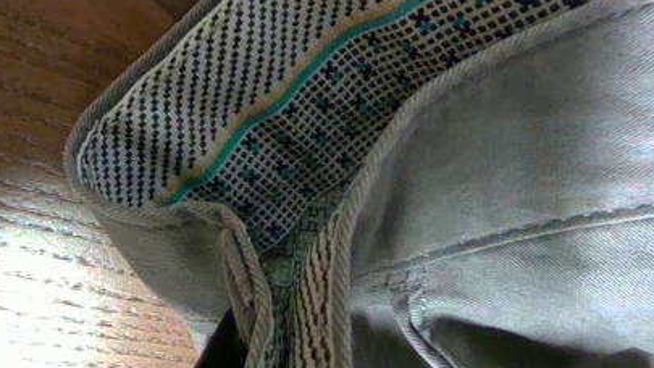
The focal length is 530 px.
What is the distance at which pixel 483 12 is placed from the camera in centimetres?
9.7

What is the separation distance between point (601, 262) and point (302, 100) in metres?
0.077

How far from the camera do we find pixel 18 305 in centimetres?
9.2

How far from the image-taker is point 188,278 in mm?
101

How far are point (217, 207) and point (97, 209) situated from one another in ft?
0.069

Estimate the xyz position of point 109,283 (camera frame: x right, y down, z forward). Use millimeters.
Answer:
(-42, 19, 99)

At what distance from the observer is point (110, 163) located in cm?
8.6

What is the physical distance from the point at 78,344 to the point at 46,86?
54mm

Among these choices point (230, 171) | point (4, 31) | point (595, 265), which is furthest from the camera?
point (595, 265)

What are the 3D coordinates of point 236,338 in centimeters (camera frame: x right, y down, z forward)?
(-1.4, 2.3, 7.9)

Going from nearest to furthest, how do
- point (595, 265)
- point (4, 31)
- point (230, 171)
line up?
point (4, 31), point (230, 171), point (595, 265)

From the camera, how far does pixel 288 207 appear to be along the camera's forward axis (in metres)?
0.105

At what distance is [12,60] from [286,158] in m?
0.050

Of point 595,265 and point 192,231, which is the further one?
point 595,265

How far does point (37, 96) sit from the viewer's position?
3.06 inches

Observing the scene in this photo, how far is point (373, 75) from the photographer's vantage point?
0.100 meters

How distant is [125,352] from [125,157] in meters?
0.046

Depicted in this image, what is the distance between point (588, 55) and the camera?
0.336 feet

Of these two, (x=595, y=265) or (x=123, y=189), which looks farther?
(x=595, y=265)

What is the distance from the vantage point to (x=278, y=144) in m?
0.099

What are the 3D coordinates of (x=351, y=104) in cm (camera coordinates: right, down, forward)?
(0.4, -1.5, 10.1)

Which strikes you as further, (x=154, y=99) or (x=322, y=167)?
(x=322, y=167)

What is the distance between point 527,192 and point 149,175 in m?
0.078
